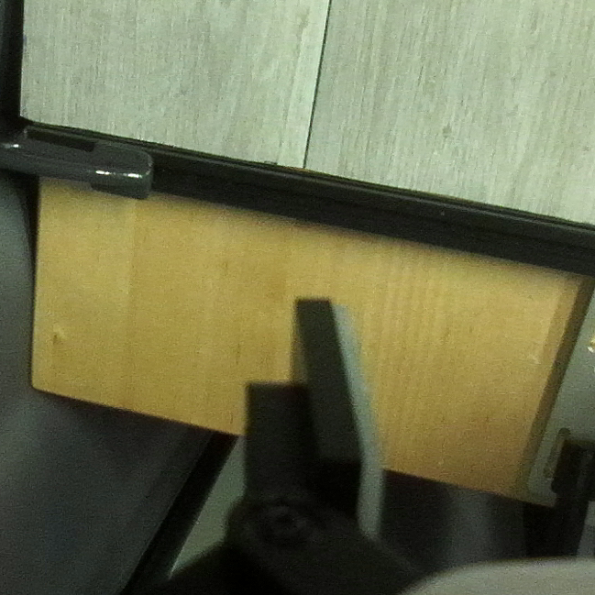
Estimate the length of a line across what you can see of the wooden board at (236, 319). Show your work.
Real size ~ 28.9 cm
Endpoints: (38, 276), (554, 388)
Size in the image = sqrt((554 - 38)**2 + (388 - 276)**2) = 528 px
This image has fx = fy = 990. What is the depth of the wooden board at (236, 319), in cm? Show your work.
Distance from the camera = focal length * real size / size in the image = 990 * 28.9 / 528 = 54.2 cm
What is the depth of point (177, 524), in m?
0.757
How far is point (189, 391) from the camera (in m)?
0.569
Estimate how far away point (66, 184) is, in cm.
54.1
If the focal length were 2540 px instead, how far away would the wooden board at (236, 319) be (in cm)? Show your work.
Distance from the camera = focal length * real size / size in the image = 2540 * 28.9 / 528 = 139.0 cm
